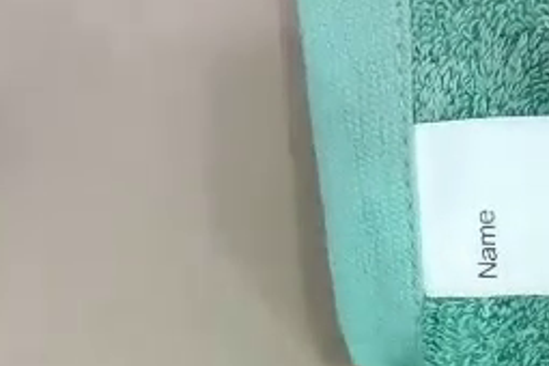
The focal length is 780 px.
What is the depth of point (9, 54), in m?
0.127
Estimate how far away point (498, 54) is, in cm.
12.7
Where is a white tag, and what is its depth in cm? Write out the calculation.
Pixel: (507, 205)
Opposite edges: (505, 116), (512, 295)
Span in pixels = sqrt((512 - 505)**2 + (295 - 116)**2) = 179 px
Actual span ~ 3.3 cm
Depth = focal length * actual span / span in pixels = 780 * 3.3 / 179 = 14.4 cm
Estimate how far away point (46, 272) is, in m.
0.144
